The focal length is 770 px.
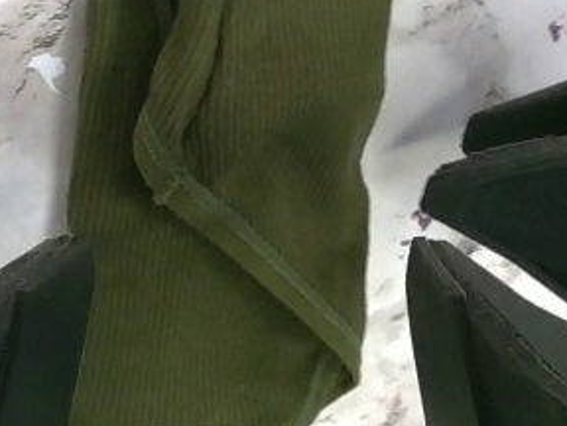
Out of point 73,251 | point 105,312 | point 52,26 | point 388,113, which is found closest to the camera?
point 73,251

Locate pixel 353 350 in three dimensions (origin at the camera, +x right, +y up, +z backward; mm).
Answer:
(20, -40, -228)

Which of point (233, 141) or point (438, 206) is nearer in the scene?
point (233, 141)

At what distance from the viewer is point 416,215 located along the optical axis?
0.826 feet

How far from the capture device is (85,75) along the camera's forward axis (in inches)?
6.71

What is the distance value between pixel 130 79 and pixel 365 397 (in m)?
0.148

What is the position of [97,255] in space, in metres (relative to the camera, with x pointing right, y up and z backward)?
(-0.045, -0.010, -0.186)

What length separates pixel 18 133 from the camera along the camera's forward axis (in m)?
0.172

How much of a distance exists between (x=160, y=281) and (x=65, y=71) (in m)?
0.057

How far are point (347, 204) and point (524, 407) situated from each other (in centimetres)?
12.3

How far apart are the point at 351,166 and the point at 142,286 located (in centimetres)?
6.2

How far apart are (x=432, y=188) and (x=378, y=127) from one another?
0.103ft

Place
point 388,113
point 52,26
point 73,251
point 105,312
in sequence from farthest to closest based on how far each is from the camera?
point 388,113, point 105,312, point 52,26, point 73,251

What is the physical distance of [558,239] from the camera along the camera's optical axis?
7.57 inches

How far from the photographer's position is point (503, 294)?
0.112m

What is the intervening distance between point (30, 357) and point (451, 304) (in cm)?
6.6

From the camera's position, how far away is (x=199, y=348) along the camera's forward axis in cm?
20.8

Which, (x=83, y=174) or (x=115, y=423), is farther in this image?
(x=115, y=423)

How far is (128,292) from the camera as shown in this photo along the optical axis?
0.636 feet

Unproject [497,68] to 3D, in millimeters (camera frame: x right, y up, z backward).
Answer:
(70, 47, -249)

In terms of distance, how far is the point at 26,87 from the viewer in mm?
169

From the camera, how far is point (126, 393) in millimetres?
203

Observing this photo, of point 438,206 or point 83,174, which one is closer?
point 83,174
